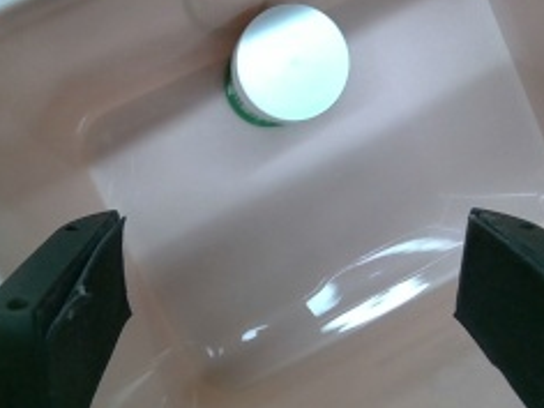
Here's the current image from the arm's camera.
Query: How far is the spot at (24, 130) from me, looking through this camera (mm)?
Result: Maybe 148mm.
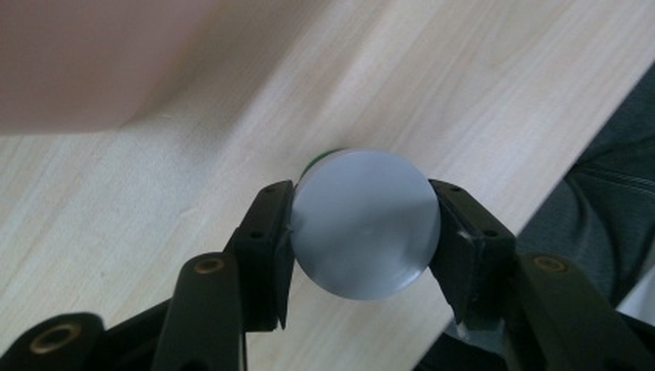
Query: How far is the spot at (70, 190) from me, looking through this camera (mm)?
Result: Maybe 146mm.
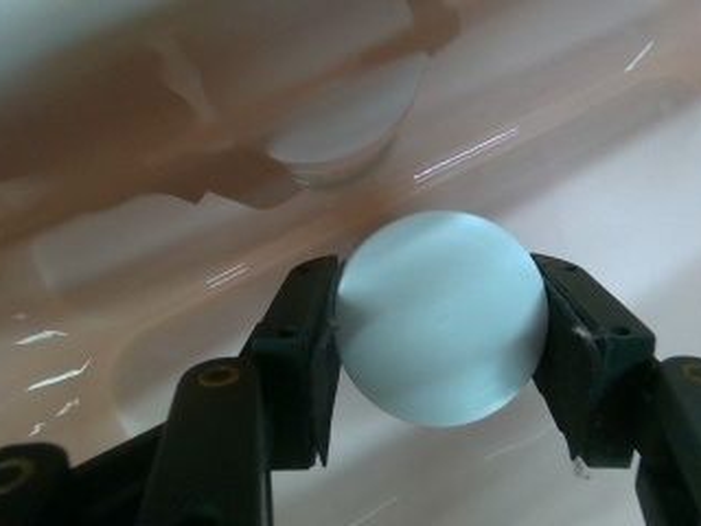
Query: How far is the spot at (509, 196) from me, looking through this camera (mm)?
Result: Maybe 140mm.
